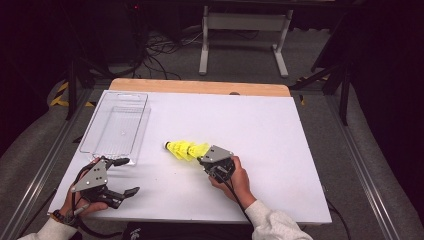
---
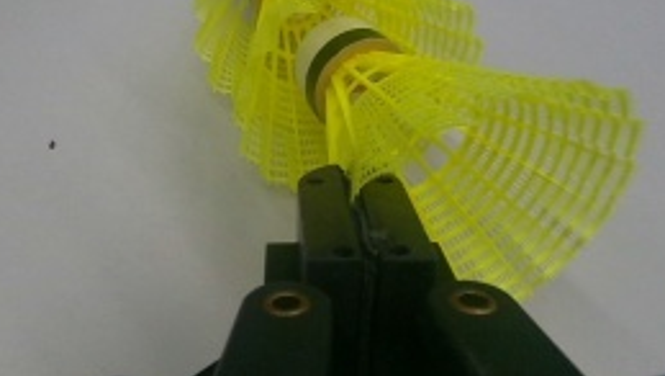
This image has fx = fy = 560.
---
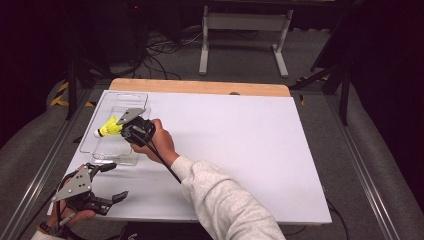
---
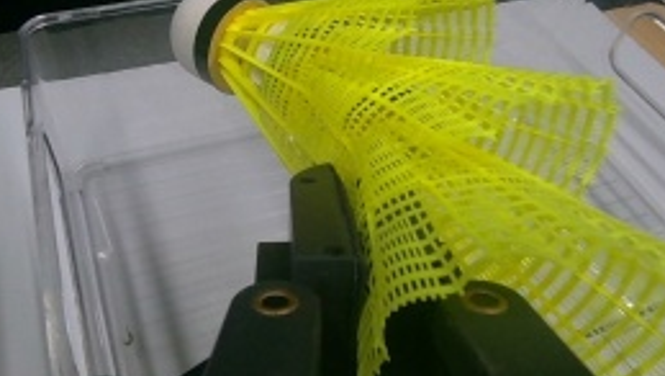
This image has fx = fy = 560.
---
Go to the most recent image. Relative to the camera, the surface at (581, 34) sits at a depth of 35.1 cm.
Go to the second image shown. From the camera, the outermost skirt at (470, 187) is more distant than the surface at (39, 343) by 2.4 cm.
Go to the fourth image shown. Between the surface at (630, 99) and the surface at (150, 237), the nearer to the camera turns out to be the surface at (150, 237).
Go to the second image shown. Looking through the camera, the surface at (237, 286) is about 13.6 cm away.
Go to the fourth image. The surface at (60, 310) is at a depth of 19.3 cm.
